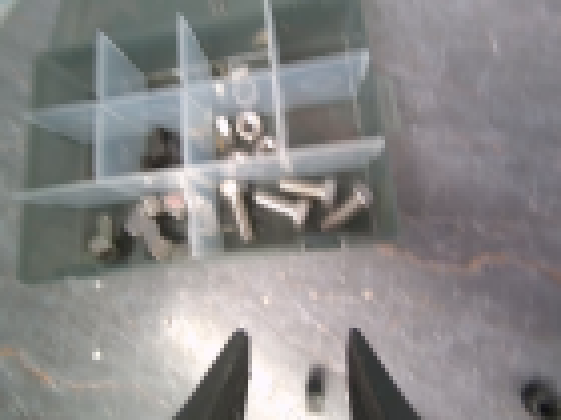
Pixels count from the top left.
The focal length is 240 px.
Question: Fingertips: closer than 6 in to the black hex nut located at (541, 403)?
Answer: Nope

